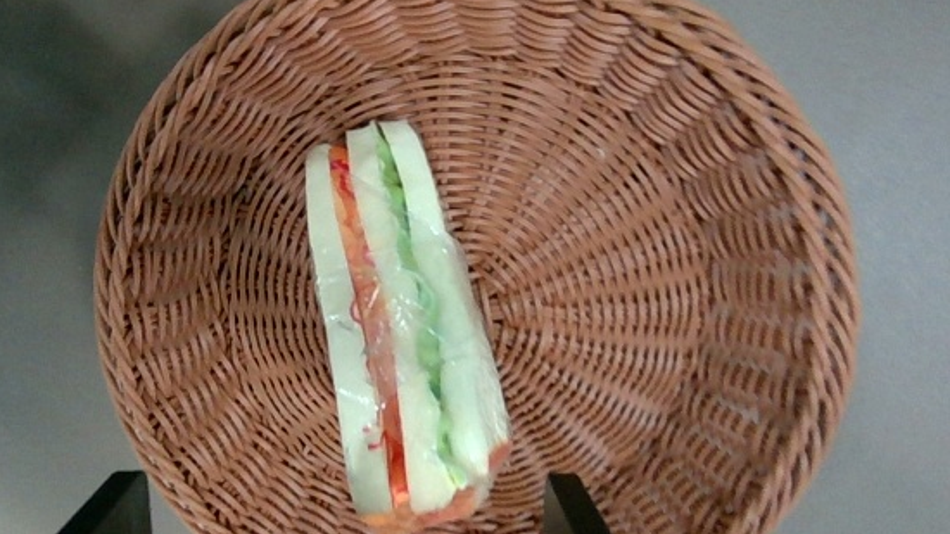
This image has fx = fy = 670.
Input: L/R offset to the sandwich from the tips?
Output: 0.013 meters right
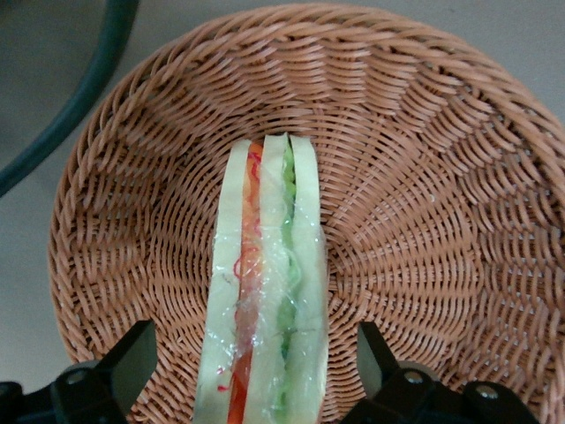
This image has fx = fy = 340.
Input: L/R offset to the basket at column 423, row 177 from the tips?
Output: 0.093 meters right
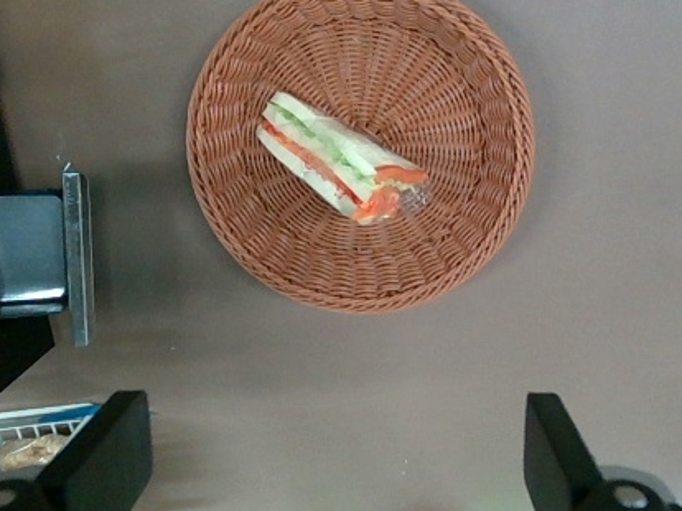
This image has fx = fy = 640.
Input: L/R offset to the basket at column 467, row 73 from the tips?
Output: 0.081 meters right
